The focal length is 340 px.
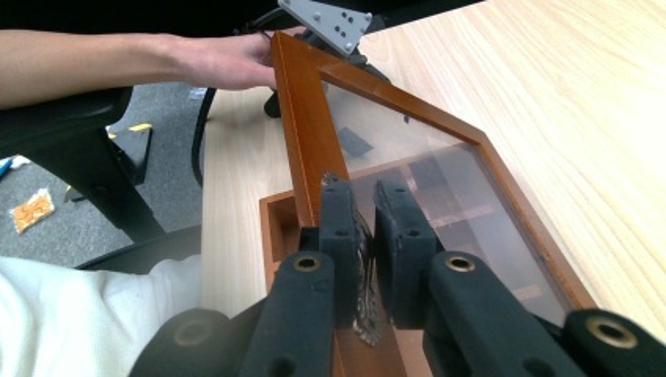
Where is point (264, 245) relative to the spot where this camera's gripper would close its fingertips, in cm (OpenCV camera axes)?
(-6.3, 3.7, 16.3)

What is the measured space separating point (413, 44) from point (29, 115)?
453 millimetres

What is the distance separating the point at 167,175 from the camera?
4.391ft

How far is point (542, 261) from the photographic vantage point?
10.05 inches

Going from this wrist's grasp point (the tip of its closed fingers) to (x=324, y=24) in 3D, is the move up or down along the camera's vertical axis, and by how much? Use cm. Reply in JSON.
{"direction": "up", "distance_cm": 14.8}

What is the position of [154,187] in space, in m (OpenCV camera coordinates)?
(-0.686, -0.007, 1.316)

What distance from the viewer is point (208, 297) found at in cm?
31.4

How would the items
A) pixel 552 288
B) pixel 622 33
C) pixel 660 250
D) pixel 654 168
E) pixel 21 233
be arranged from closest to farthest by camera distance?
pixel 552 288, pixel 660 250, pixel 654 168, pixel 622 33, pixel 21 233

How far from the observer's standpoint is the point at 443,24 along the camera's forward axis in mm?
471

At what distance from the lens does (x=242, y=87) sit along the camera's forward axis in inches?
12.62

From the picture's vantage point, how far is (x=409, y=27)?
48.2 cm

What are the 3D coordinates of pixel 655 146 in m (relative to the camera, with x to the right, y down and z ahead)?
(0.299, -0.039, 0.313)

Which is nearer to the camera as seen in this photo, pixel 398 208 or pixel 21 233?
pixel 398 208

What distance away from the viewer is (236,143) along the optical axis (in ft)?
1.370

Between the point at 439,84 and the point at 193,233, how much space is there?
40.8 centimetres

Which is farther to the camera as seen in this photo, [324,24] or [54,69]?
[54,69]

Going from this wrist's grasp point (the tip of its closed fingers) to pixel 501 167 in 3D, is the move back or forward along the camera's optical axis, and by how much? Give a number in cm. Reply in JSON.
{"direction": "forward", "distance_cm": 19.0}

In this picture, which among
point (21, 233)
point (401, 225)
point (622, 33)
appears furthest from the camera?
point (21, 233)

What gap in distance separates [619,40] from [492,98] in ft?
0.556

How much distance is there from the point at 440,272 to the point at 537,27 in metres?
0.491

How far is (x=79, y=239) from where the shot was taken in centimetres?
122.6

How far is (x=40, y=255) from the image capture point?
1.217m

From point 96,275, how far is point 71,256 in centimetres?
102.7

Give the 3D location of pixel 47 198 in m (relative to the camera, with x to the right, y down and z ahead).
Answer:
(-1.148, 0.037, 1.368)

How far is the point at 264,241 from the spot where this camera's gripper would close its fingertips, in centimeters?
18.1

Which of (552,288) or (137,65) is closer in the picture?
(552,288)

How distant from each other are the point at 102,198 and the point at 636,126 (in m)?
0.642
